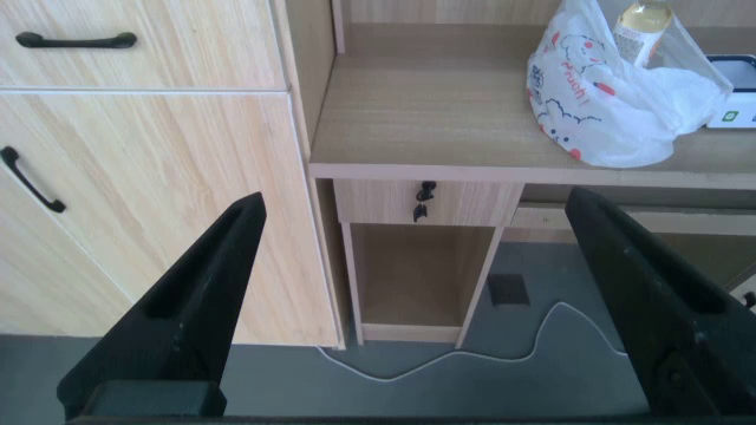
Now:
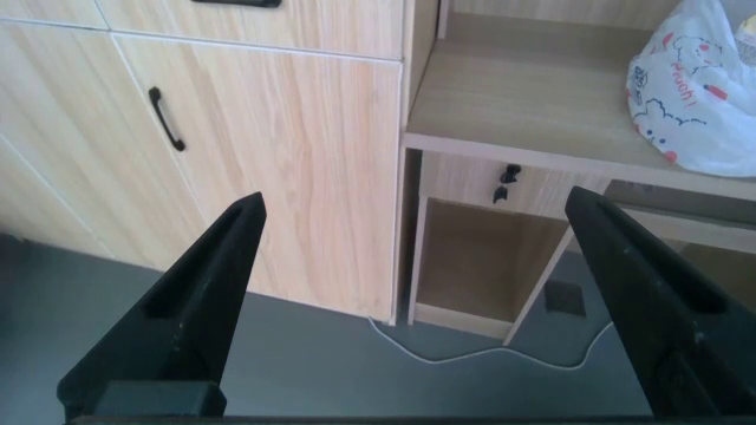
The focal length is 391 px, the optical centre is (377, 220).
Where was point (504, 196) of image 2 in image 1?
[424, 213]
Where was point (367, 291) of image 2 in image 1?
[308, 321]
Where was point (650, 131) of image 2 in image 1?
[553, 130]
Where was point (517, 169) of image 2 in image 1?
[433, 185]
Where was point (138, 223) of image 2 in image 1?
[34, 292]
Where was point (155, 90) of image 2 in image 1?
[9, 150]
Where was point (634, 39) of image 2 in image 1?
[530, 35]
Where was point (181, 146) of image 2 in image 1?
[59, 207]
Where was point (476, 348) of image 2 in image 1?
[430, 357]
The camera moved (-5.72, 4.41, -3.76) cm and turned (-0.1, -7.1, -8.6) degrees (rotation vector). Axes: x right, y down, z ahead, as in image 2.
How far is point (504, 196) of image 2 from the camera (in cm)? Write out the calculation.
In image 1: (424, 213)
Lens distortion: small
Without the rotation = (424, 213) rotated by (0.1, 7.1, 8.6) degrees = (475, 223)
Shift in x = 475 − 504 = -29 px
Pixels from centre = 475 − 377 = 98 px
Depth = (focal length × move right − pixels from centre × move ahead) / shift = (391 × (-5.72) − 98 × (-3.76)) / (-29) = (-2236.52 − (-368.48)) / (-29) = -1868.04 / (-29) = 64.4 cm
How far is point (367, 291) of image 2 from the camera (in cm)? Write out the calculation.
In image 1: (308, 321)
Lens distortion: small
Without the rotation = (308, 321) rotated by (0.1, 7.1, 8.6) degrees = (343, 311)
Shift in x = 343 − 367 = -24 px
Pixels from centre = 343 − 377 = -34 px
Depth = (focal length × move right − pixels from centre × move ahead) / shift = (391 × (-5.72) − (-34) × (-3.76)) / (-24) = (-2236.52 − 127.84) / (-24) = -2364.36 / (-24) = 98.5 cm
